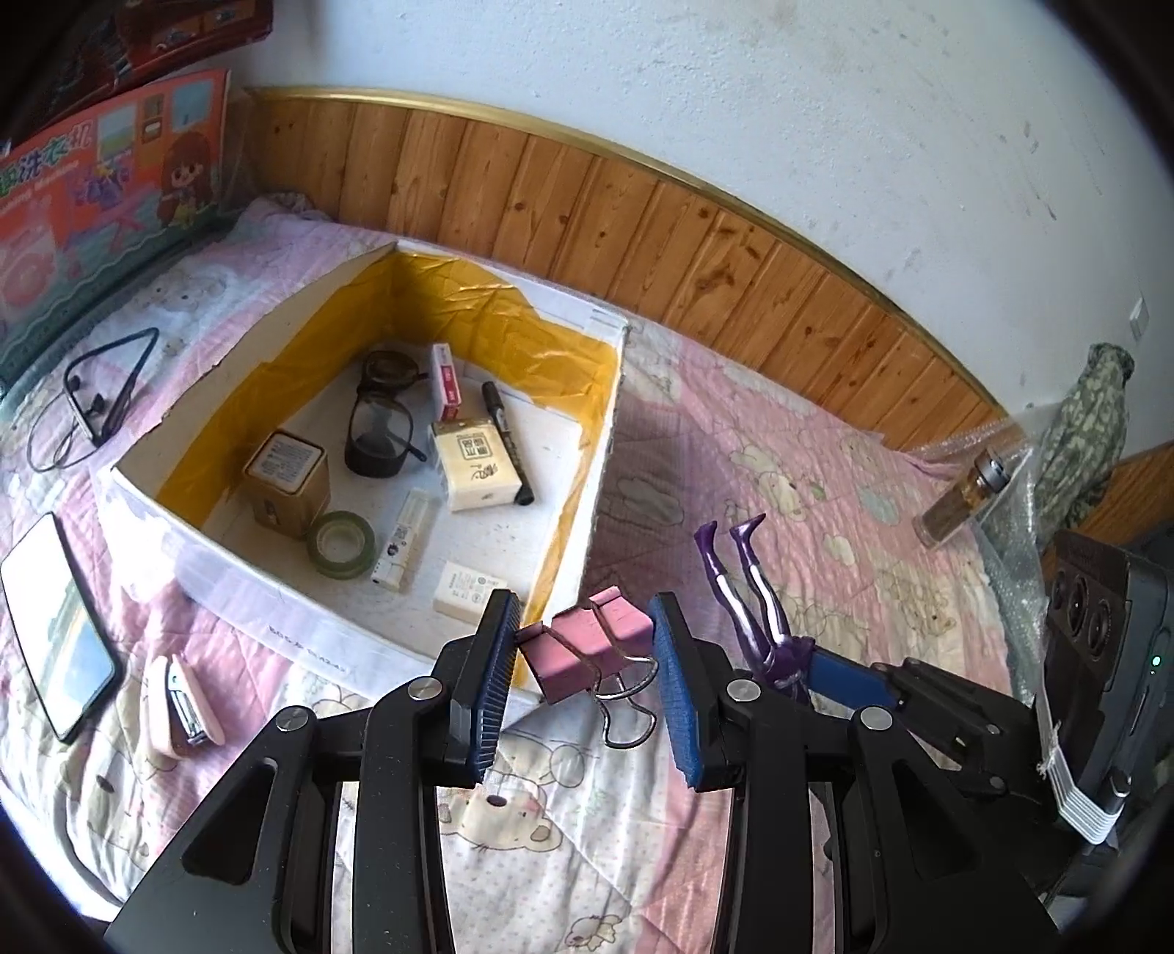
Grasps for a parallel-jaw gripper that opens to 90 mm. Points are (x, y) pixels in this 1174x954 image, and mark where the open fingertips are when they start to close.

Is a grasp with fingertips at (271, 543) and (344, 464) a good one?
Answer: Yes

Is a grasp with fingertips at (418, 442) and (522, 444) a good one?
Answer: Yes

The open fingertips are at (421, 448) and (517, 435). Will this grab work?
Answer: Yes

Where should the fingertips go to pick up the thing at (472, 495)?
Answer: [[418, 432], [519, 437]]

